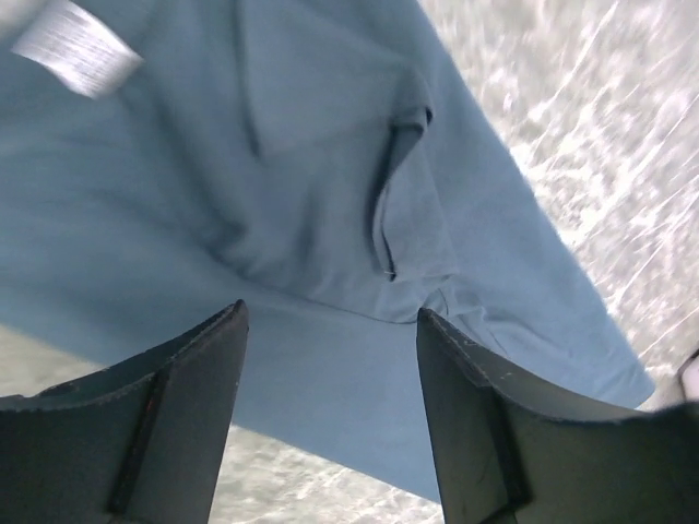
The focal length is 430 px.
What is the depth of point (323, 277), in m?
0.255
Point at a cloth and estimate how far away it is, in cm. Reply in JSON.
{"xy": [297, 158], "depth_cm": 21.8}
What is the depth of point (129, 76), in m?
0.173
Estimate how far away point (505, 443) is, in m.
0.066
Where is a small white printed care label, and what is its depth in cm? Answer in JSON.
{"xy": [67, 40], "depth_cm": 16.0}
